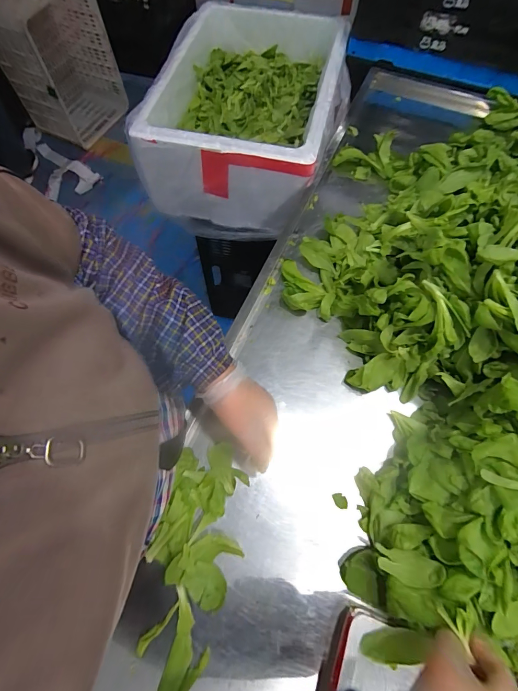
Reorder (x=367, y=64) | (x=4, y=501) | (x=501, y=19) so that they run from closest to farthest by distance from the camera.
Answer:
(x=4, y=501) < (x=501, y=19) < (x=367, y=64)

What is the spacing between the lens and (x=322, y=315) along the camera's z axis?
0.579 meters

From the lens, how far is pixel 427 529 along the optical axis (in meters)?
0.440

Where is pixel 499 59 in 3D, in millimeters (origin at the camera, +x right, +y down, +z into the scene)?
(496, -601, 700)

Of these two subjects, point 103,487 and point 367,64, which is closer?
point 103,487

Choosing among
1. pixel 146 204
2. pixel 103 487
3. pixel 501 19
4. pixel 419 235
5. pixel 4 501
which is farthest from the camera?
pixel 146 204

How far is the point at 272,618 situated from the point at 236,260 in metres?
0.864

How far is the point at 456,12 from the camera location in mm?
671

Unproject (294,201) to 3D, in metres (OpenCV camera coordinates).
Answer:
(0.073, -0.321, 0.740)

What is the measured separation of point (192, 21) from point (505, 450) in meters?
1.132

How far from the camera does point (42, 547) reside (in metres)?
0.188

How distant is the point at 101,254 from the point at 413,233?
0.453 meters

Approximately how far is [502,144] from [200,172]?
2.016 feet

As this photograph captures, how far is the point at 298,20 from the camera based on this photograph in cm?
83.4

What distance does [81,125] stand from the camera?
6.074 ft

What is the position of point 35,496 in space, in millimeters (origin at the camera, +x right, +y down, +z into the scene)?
(-121, 79, 189)

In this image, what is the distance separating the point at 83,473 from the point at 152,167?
755 mm

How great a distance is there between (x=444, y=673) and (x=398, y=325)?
0.352m

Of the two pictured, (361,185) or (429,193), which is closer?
(429,193)

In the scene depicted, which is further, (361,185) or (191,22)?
(191,22)

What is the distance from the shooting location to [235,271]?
3.672 feet

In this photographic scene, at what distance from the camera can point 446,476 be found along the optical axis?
0.440 m

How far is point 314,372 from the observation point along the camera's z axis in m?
0.556
